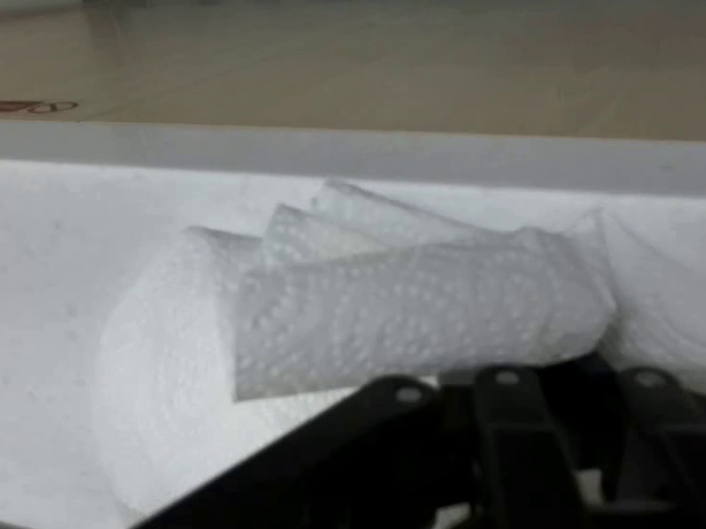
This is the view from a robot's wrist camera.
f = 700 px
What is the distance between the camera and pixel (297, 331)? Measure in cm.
14.4 cm

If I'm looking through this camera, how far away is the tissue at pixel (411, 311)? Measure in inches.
5.6 in

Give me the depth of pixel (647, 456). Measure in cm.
10.2 cm

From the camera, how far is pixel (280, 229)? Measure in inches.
6.4 in

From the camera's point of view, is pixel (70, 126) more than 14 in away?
nope

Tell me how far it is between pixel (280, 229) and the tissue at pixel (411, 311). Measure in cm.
3.8 cm

